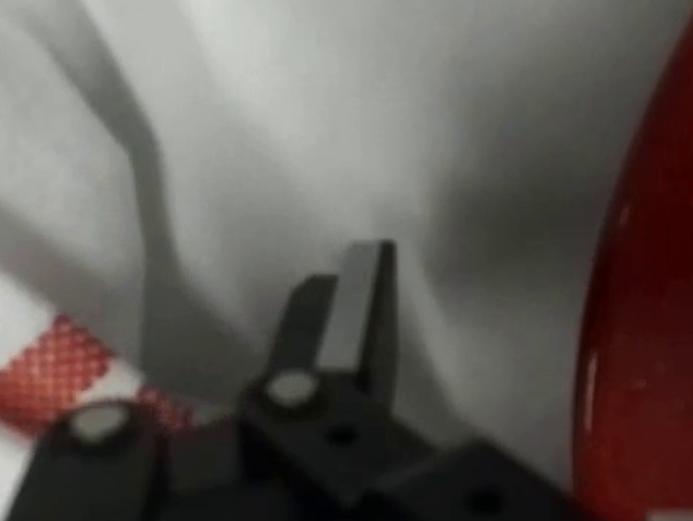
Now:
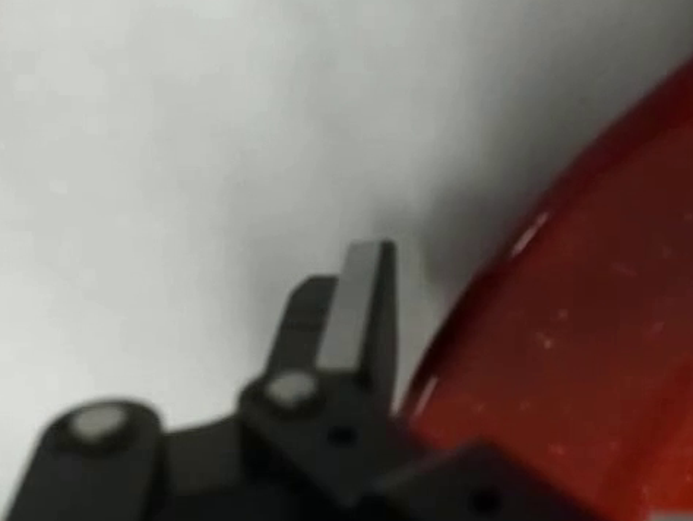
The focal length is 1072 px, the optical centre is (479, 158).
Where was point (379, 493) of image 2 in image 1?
on the gripper
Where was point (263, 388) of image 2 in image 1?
on the gripper
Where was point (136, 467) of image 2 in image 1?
on the gripper
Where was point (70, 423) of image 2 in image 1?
on the gripper
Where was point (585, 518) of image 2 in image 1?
on the gripper
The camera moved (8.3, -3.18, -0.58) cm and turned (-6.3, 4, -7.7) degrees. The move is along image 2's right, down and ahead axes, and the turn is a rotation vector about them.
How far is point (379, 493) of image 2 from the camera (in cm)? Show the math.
Same point in image 1: it moves with the camera, so can't triangulate
Estimated depth ≈ 9.5 cm
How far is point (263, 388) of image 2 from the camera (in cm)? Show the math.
Same point in image 1: it moves with the camera, so can't triangulate
Estimated depth ≈ 11.8 cm
